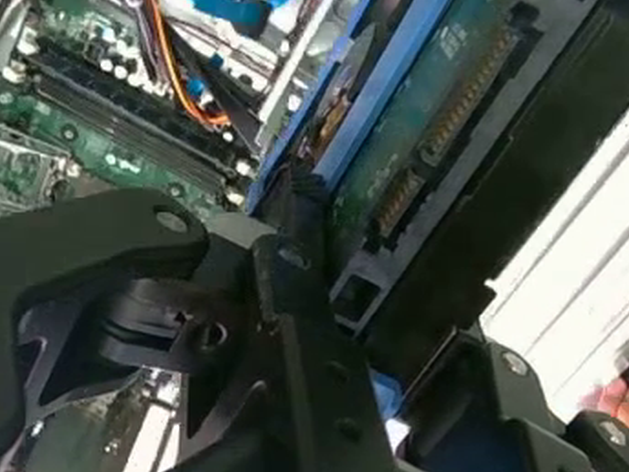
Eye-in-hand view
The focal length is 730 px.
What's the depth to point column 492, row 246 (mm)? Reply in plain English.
Relative to the camera, point column 492, row 246 sits at a depth of 118 mm.
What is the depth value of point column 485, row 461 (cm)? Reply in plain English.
Point column 485, row 461 is at a depth of 10.4 cm.
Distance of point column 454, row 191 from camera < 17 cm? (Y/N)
Y
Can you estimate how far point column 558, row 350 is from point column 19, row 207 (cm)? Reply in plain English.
A straight line from point column 19, row 207 to point column 558, row 350 would be 40.3 cm long.
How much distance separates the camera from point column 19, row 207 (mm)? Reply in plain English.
The z-distance from the camera to point column 19, row 207 is 497 mm.
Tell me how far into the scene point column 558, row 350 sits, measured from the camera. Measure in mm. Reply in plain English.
From where the picture was taken, point column 558, row 350 is about 543 mm away.
